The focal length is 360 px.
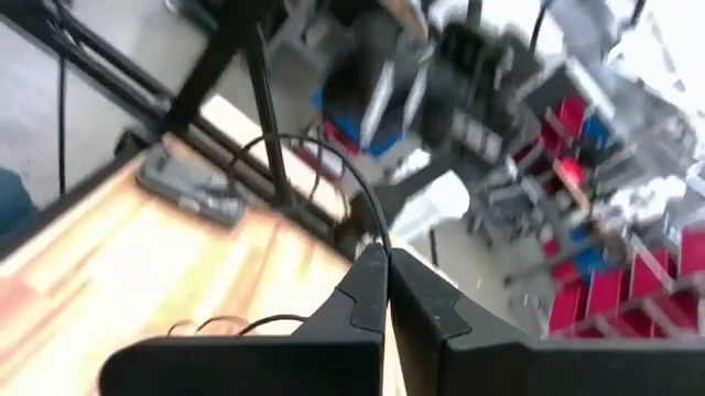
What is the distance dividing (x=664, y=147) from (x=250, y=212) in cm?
507.0

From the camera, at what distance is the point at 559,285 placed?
3138 millimetres

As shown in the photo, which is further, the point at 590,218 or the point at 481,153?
the point at 590,218

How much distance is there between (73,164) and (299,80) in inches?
74.71

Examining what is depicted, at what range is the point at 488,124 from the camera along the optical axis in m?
0.29

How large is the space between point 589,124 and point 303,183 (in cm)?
452.2

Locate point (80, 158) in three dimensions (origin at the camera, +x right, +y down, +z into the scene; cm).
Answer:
(-97.3, -14.6, 125.3)

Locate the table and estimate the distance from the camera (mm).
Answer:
[131, 253], 428 mm

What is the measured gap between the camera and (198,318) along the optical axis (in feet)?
1.44

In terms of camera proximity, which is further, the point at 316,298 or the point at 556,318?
the point at 556,318

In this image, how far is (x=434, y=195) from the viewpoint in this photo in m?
1.81

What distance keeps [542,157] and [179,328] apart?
4.17 metres

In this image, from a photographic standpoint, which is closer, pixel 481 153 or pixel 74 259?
pixel 481 153

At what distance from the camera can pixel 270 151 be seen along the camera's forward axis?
58.3 cm

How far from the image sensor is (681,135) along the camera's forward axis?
3919 mm

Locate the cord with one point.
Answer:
(381, 222)

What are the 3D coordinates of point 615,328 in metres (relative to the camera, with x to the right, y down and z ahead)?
(1.973, 0.974, 2.662)

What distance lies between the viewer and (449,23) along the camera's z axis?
302 millimetres

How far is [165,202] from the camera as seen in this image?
50.1 centimetres
